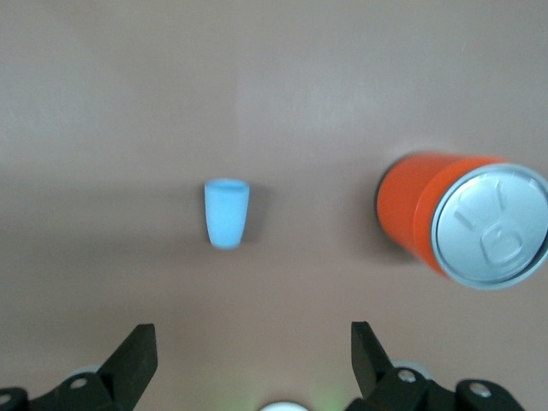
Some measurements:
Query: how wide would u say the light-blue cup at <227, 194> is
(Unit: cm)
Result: 7.0
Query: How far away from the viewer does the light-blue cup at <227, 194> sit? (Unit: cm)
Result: 54.5
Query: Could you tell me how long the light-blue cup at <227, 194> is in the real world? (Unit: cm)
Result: 12.5
